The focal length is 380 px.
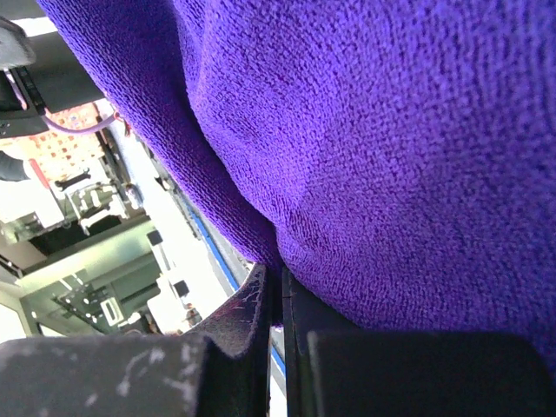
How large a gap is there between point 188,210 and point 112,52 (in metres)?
0.210

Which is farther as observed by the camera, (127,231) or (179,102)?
(127,231)

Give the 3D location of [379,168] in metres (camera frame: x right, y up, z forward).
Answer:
(0.020, 0.008, 0.073)

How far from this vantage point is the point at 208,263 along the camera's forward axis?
0.348 meters

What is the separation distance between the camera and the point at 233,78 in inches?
3.65

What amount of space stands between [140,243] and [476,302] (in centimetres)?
486.5

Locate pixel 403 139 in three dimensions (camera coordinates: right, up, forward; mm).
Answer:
(22, 12, 66)

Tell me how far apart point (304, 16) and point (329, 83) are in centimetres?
1.3

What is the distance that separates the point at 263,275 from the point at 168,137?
54 millimetres

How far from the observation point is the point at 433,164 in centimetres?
6.4

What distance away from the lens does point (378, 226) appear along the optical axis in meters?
0.081

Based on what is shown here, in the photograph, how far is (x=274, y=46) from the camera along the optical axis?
79mm

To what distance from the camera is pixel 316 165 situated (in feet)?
0.284

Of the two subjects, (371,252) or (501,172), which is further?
(371,252)

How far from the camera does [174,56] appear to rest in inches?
4.94

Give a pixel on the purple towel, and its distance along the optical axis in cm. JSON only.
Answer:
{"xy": [446, 156], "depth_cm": 6.1}

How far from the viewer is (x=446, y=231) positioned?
69 mm

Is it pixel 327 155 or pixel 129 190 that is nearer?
pixel 327 155
